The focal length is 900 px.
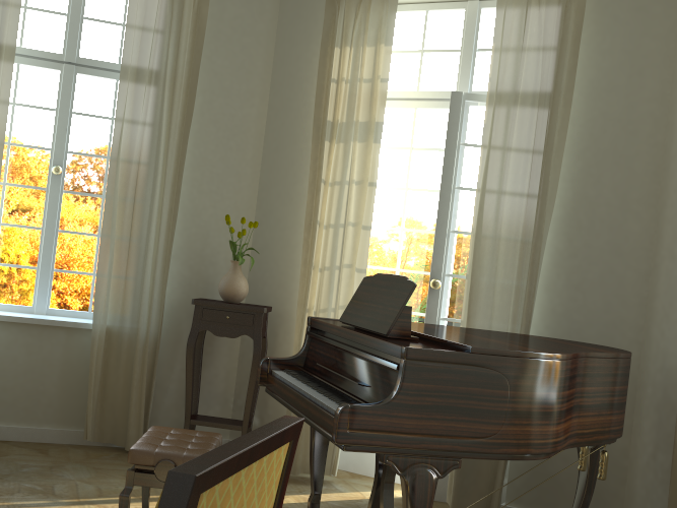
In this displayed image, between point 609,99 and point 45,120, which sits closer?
point 609,99

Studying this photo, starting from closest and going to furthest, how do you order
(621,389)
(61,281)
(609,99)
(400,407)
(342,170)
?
(400,407)
(621,389)
(609,99)
(342,170)
(61,281)

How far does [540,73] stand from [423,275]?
5.26ft

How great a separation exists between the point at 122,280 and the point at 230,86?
1616 millimetres

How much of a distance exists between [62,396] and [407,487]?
3.46 m

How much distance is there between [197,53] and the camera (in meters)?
6.32

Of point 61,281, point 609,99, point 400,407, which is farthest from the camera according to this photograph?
point 61,281

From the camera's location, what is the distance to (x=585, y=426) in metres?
4.28

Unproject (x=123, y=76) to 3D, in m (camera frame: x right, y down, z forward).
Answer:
(-1.48, -1.22, 6.17)

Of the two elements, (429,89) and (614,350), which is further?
(429,89)

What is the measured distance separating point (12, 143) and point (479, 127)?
10.9ft

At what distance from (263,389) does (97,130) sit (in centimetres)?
226

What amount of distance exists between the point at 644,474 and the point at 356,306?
2018 millimetres

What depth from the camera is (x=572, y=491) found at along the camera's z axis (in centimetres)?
544

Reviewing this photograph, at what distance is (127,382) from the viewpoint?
6235mm

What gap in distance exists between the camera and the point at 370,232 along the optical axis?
5986mm

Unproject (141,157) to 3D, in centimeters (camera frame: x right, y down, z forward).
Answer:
(-137, -67, 622)

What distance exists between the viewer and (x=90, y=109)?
21.6 feet

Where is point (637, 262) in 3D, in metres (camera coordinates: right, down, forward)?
(1.77, 0.05, 5.36)

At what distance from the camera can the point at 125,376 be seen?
6.23m

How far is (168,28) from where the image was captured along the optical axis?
6251 millimetres

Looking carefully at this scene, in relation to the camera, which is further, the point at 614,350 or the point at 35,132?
the point at 35,132

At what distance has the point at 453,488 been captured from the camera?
18.0 feet
